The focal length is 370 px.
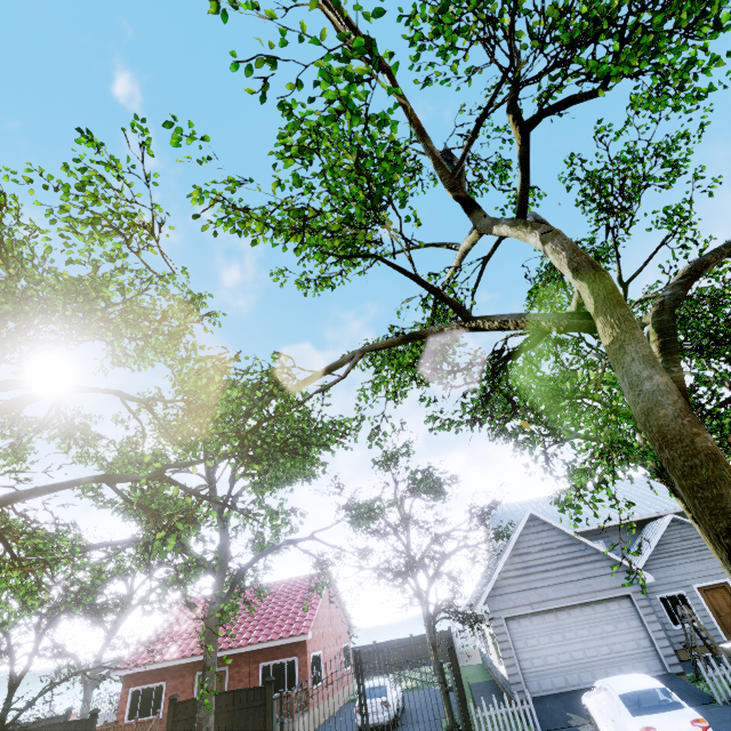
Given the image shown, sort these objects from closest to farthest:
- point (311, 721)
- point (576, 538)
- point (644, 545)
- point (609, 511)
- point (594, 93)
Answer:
point (594, 93) < point (576, 538) < point (311, 721) < point (644, 545) < point (609, 511)

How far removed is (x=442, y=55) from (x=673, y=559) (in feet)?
80.8

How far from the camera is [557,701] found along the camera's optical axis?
1268cm

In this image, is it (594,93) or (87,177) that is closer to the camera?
(594,93)

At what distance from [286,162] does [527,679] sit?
723 inches

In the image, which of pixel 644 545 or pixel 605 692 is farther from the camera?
pixel 644 545

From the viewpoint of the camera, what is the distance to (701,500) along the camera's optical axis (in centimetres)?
313

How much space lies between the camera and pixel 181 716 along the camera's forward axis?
13.4m

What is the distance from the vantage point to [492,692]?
17734 mm

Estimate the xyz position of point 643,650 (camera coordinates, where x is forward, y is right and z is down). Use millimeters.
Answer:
(13539, 10302, 10556)

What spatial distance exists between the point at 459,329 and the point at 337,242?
2.53m

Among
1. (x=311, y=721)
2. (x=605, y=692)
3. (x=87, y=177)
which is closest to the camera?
(x=87, y=177)

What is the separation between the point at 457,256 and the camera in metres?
9.59

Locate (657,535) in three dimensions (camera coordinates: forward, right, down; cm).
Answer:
(1930, 1541, 895)

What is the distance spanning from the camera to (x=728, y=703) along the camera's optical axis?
439 inches

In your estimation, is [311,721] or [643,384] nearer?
[643,384]

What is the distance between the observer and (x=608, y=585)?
1468cm

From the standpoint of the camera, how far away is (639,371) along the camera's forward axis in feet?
12.4

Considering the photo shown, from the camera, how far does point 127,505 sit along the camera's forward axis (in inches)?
526

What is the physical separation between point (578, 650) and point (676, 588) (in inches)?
332

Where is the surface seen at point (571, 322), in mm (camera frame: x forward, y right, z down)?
(4727, 2666, -554)

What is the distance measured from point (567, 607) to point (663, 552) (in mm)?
8544

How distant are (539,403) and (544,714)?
10680mm
